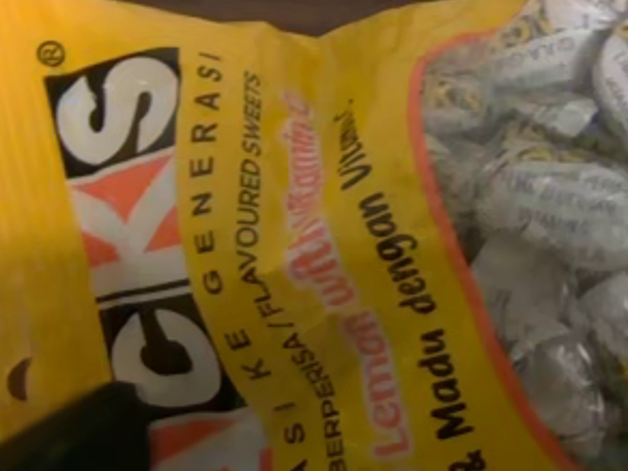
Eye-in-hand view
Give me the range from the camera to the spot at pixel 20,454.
79 millimetres
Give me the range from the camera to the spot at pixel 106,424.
92 millimetres
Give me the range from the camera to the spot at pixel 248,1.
139 millimetres
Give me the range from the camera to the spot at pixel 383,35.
128 millimetres
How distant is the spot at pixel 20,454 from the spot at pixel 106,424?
14 millimetres
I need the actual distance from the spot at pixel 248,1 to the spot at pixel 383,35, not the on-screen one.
29 millimetres
